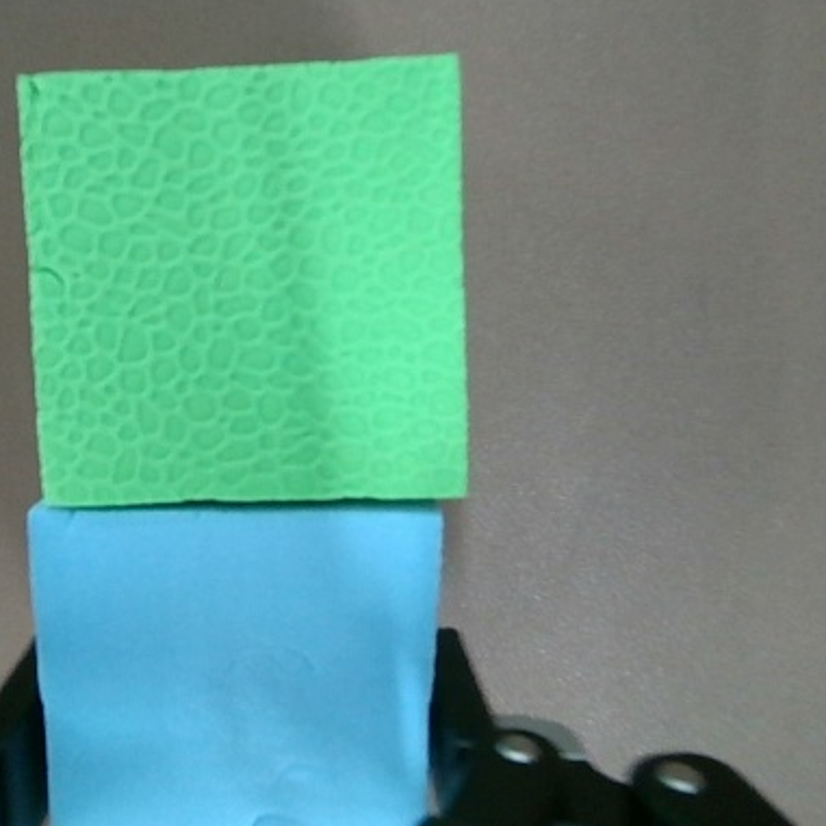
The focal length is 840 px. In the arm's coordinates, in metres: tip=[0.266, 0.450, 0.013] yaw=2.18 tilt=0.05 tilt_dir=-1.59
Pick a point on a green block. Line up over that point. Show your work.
Green block: pixel (246, 226)
Going straight down, the gripper lands at: (247, 664)
Gap right in the picture ≈ 0.006 m
Gap up in the picture ≈ 0.081 m
Picture right, in the arm's axes = (cos(yaw), sin(yaw)) = (cos(2.18), sin(2.18)) = (-0.572, 0.820)
Picture up, in the arm's axes = (-sin(yaw), cos(yaw)) = (-0.820, -0.572)
Move = gap right × picture right + gap up × picture up = 0.006 × (-0.572, 0.820) + 0.081 × (-0.820, -0.572) = (-0.070, -0.041) m
New position = tip + move = (0.266, 0.450) + (-0.070, -0.041) = (0.196, 0.409) m
Length of the move = √((-0.070)² + (-0.041)²) = 0.081 m
Lined up before moving (within 0.02 m)? 0.081 ≥ 0.02, so no
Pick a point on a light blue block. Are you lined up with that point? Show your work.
Light blue block: pixel (237, 653)
Going straight down, the gripper lands at: (247, 664)
Gap right in the picture ≈ 0.003 m
Gap up in the picture ≈ 0.022 m
Picture right, in the arm's axes = (cos(yaw), sin(yaw)) = (cos(2.18), sin(2.18)) = (-0.572, 0.820)
Picture up, in the arm's axes = (-sin(yaw), cos(yaw)) = (-0.820, -0.572)
Move = gap right × picture right + gap up × picture up = 0.003 × (-0.572, 0.820) + 0.022 × (-0.820, -0.572) = (-0.020, -0.010) m
New position = tip + move = (0.266, 0.450) + (-0.020, -0.010) = (0.246, 0.440) m
Length of the move = √((-0.020)² + (-0.010)²) = 0.022 m
Lined up (within 0.02 m)? 0.022 ≥ 0.02, so no
